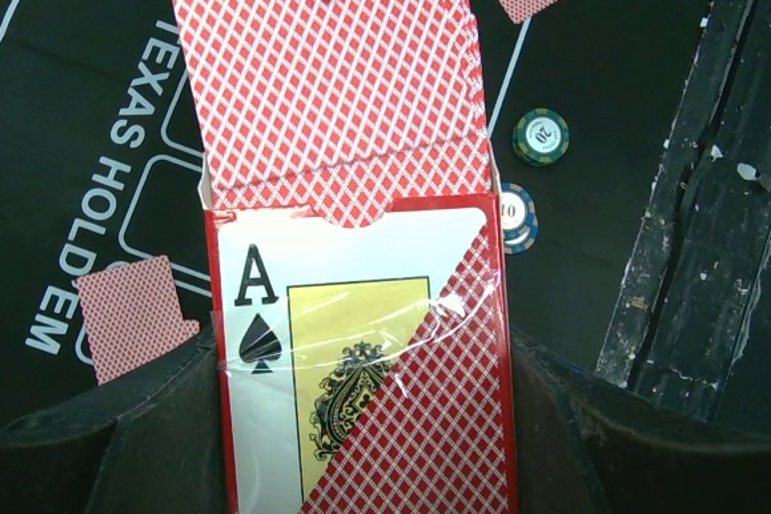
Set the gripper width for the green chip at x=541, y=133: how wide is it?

It's about 1.7 in across.

